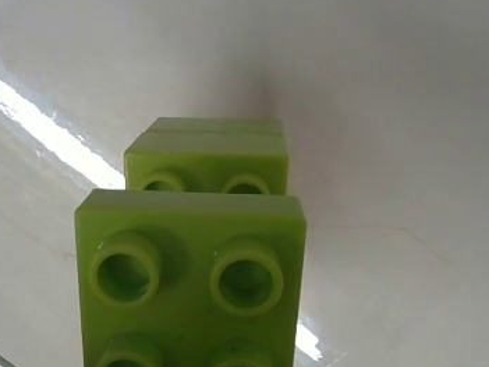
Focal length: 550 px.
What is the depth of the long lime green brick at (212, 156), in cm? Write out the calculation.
Real size ≈ 3.0 cm
Edge pixels: (126, 156), (286, 156)
Size in pixels = 286 − 126 = 160 px
Distance from the camera = focal length × real size ÷ size in pixels = 550 × 3.0 ÷ 160 = 10.3 cm
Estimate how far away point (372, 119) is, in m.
0.170
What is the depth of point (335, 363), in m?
0.204
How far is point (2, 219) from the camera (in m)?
0.202
